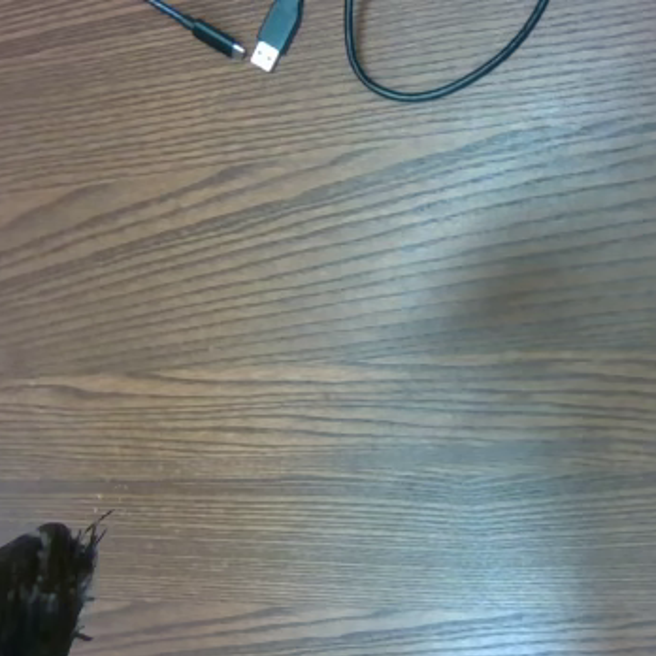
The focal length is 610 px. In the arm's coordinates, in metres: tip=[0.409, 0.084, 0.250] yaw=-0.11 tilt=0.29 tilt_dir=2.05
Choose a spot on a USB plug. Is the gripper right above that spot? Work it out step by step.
USB plug: pixel (278, 29)
Where the gripper would land: (475, 315)
Gap right in the image ≈ -0.112 m
Gap up in the image ≈ 0.155 m
Image right, in the arm's axes = (cos(yaw), sin(yaw)) = (cos(-0.11), sin(-0.11)) = (0.994, -0.110)
Image up, in the arm's axes = (-sin(yaw), cos(yaw)) = (0.110, 0.994)
Move = gap right × image right + gap up × image up = -0.112 × (0.994, -0.110) + 0.155 × (0.110, 0.994) = (-0.094, 0.166) m
New position = tip + move = (0.409, 0.084) + (-0.094, 0.166) = (0.315, 0.250) m
Distance to move = √((-0.094)² + 0.166²) = 0.191 m
Lined up (within 0.02 m)? 0.191 ≥ 0.02, so no
